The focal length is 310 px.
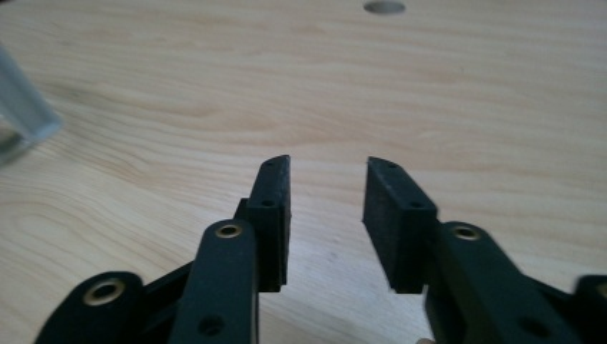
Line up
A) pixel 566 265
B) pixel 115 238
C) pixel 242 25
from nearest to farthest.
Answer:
pixel 566 265 < pixel 115 238 < pixel 242 25

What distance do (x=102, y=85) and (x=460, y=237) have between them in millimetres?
318

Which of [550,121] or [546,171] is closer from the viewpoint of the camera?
[546,171]

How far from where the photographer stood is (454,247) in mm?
65

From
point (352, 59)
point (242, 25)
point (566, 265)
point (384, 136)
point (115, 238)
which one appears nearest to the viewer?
point (566, 265)

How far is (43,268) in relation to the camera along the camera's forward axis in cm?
15.9

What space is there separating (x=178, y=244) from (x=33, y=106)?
155 millimetres

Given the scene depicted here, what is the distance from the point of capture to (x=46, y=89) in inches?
11.07

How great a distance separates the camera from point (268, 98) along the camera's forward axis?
0.828 feet

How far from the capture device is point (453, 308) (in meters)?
0.065

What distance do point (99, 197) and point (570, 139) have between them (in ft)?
0.997

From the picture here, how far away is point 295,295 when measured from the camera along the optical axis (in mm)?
144

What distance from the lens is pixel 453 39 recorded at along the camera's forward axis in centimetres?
30.9

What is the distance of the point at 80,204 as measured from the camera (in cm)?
18.7

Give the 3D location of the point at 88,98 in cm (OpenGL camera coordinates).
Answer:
(-18.6, 6.4, -26.7)

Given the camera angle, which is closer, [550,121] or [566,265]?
[566,265]

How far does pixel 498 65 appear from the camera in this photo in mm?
270

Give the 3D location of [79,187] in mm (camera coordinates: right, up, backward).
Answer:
(-142, -10, -197)

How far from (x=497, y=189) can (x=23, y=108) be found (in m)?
0.308

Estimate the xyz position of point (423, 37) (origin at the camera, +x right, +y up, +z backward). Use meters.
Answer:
(0.122, 0.135, -0.313)

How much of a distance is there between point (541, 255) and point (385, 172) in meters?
0.117

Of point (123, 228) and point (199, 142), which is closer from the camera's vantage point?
point (123, 228)

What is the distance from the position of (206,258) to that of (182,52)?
0.310 metres
